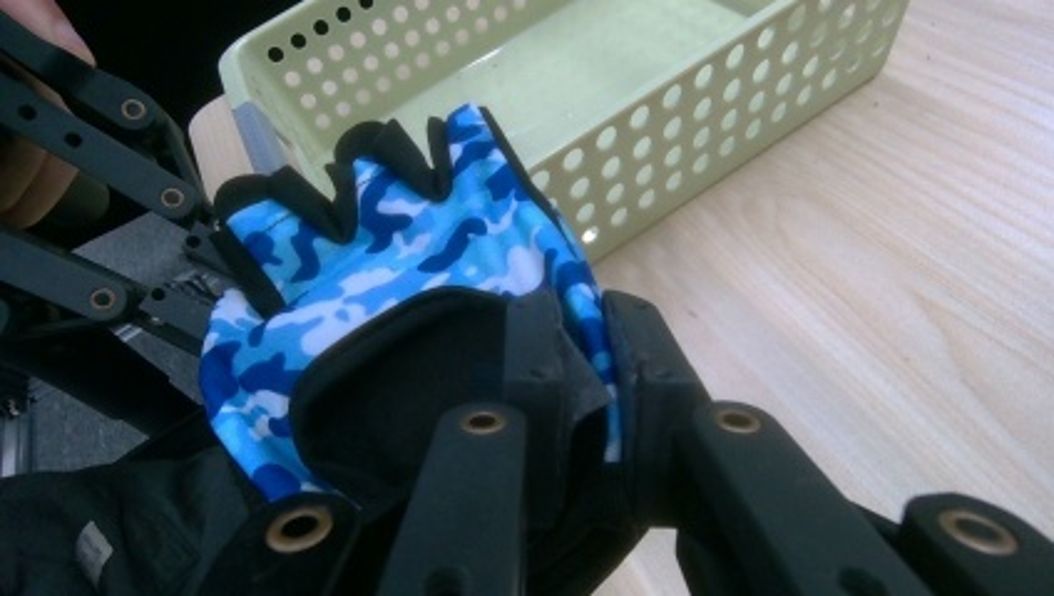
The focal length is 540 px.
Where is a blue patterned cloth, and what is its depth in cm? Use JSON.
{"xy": [481, 242], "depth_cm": 10.0}
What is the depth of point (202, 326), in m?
0.129
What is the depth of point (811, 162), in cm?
25.2
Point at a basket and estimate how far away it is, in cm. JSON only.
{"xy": [637, 93], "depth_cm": 18.9}
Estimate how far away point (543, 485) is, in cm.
7.5
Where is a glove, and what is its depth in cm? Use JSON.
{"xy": [436, 242], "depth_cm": 10.2}
